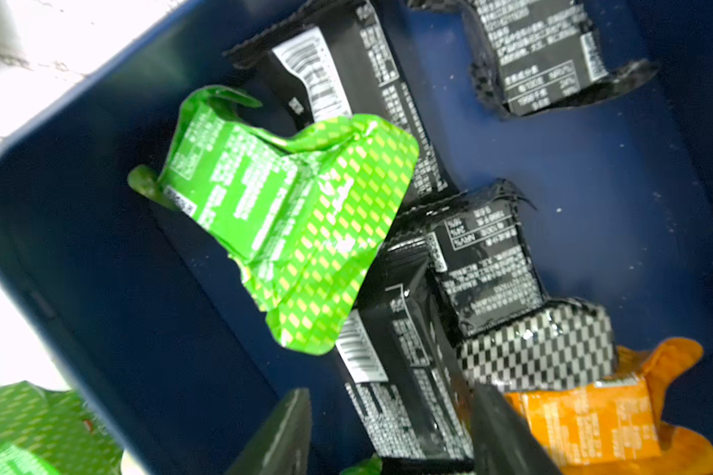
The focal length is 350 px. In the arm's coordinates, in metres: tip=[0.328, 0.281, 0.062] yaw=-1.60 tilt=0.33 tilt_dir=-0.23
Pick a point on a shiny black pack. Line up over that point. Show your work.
Shiny black pack: pixel (413, 362)
Where the gripper would land: (385, 365)
Error right in the picture ~ 0.009 m
Error up in the picture ~ 0.002 m
Picture right, in the arm's axes = (cos(yaw), sin(yaw)) = (cos(-1.60), sin(-1.60)) = (-0.029, -1.000)
Picture up, in the arm's axes = (-sin(yaw), cos(yaw)) = (1.000, -0.029)
Move = error right * picture right + error up * picture up = 0.009 * (-0.029, -1.000) + 0.002 * (1.000, -0.029) = (0.002, -0.009) m
New position = tip + move = (0.328, 0.281) + (0.002, -0.009) = (0.330, 0.272) m
Distance to move = sqrt(0.002**2 + (-0.009)**2) = 0.009 m
Lined up before moving (within 0.02 m)? 0.009 < 0.02, so yes
